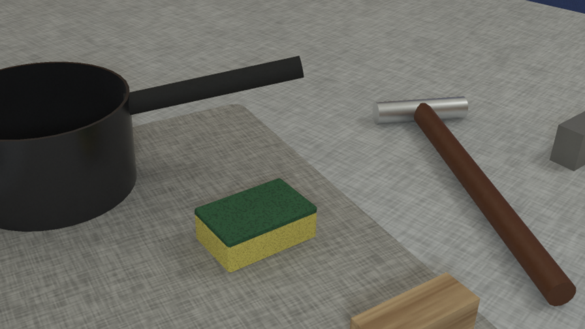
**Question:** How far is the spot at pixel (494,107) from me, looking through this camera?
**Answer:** 85.1cm

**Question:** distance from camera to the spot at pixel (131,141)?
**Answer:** 66.0cm

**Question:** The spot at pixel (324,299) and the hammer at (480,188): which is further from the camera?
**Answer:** the hammer at (480,188)

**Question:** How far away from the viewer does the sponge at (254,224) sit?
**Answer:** 57.4cm

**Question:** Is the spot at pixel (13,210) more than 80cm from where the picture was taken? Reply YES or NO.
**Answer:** NO

